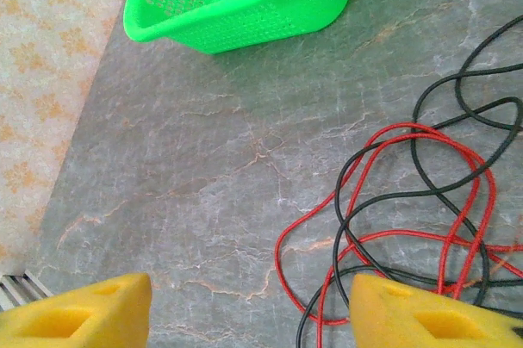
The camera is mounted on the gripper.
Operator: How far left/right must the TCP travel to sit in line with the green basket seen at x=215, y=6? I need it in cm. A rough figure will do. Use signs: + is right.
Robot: -3
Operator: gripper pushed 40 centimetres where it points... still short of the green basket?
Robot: no
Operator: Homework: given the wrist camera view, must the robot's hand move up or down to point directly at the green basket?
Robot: up
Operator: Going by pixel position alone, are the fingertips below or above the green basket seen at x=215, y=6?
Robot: below
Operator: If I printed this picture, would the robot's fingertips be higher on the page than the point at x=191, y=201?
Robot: no
